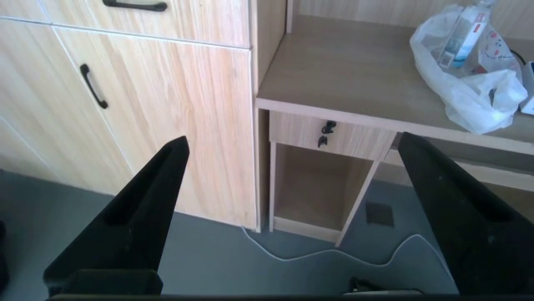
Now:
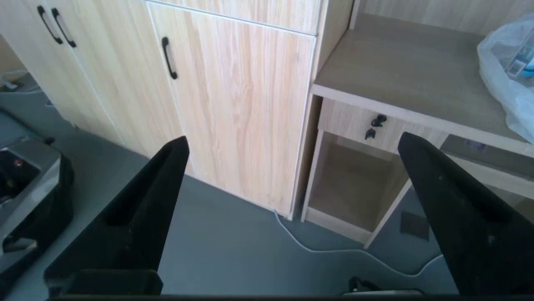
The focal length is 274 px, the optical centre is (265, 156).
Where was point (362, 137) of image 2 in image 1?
[315, 145]
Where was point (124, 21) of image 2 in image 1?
[30, 50]
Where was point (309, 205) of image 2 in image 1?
[275, 214]
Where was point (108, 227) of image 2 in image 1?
on the gripper
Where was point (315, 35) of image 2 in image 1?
[249, 48]
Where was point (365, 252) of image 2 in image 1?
[337, 251]
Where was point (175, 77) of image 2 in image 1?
[105, 106]
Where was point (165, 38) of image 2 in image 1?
[84, 66]
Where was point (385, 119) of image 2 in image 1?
[334, 124]
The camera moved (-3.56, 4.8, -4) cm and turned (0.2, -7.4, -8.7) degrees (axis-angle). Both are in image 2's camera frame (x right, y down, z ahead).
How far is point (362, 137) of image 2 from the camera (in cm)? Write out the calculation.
Same point in image 1: (315, 145)
Lens distortion: small
Without the rotation = (315, 145) rotated by (-0.2, 7.4, 8.7) degrees = (354, 156)
Shift in y = 156 - 137 = 19 px
Pixels from centre = 156 - 156 = 0 px
Depth = (focal length × move down - pixels from centre × move ahead) / shift = (274 × 4.8 - 0 × (-4)) / 19 = (1315.2 - 0) / 19 = 1315.2 / 19 = 69.2 cm
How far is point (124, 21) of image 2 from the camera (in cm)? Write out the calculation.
Same point in image 1: (30, 50)
Lens distortion: small
Without the rotation = (30, 50) rotated by (-0.2, 7.4, 8.7) degrees = (102, 32)
Shift in x = 102 - 124 = -22 px
Pixels from centre = 102 - 265 = -163 px
Depth = (focal length × move right - pixels from centre × move ahead) / shift = (274 × (-3.56) - (-163) × (-4)) / (-22) = (-975.44 - 652) / (-22) = -1627.44 / (-22) = 74.0 cm
